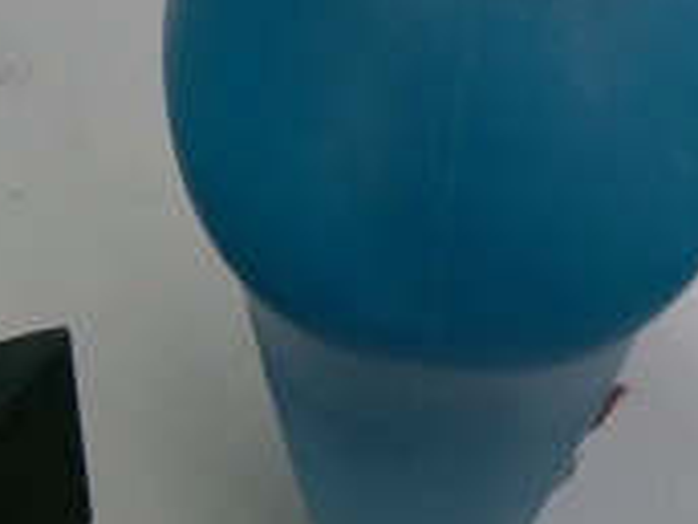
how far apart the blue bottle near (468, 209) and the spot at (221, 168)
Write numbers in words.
twenty millimetres
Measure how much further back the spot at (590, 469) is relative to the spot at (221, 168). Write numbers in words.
one hundred forty-four millimetres
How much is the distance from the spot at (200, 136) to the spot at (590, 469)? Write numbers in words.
one hundred seventy-one millimetres
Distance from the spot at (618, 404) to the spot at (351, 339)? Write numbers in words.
one hundred seventy millimetres
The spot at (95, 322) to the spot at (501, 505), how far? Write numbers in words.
one hundred fifty-five millimetres
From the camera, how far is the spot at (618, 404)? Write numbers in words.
two hundred twenty millimetres
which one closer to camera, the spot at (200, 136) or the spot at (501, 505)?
the spot at (200, 136)
